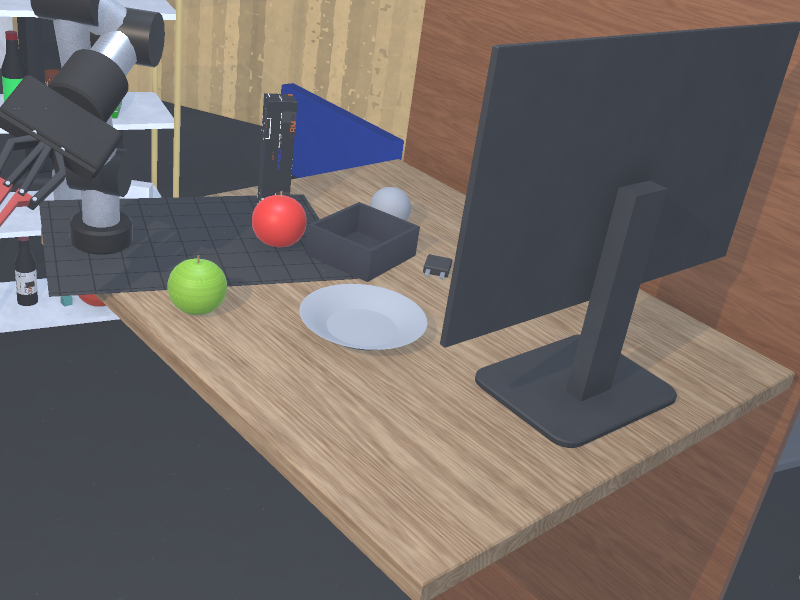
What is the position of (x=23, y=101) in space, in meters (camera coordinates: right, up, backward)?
(-0.416, 0.219, -1.060)

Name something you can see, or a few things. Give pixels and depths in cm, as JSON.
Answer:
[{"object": "charger", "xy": [437, 266], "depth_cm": 141.7}, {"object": "box", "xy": [277, 145], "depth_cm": 146.3}]

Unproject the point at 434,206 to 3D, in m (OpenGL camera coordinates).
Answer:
(0.059, 0.160, -1.645)

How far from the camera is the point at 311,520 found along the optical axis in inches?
90.53

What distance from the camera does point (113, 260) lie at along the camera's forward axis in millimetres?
1331

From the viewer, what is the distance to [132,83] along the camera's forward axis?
4.78 m

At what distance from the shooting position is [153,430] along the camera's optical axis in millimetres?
2517

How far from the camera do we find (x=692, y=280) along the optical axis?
1.42 m

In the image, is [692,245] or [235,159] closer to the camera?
[692,245]

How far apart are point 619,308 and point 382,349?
0.29 meters

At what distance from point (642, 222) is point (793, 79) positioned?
36.0cm

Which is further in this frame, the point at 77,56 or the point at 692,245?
the point at 692,245

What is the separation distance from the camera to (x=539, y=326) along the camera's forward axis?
1.33 metres

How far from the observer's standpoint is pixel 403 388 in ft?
3.78

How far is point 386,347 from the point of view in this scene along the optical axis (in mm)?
1191

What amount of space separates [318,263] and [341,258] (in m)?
0.04

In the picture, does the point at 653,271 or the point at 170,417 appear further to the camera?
the point at 170,417

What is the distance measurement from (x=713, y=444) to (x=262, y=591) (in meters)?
1.08
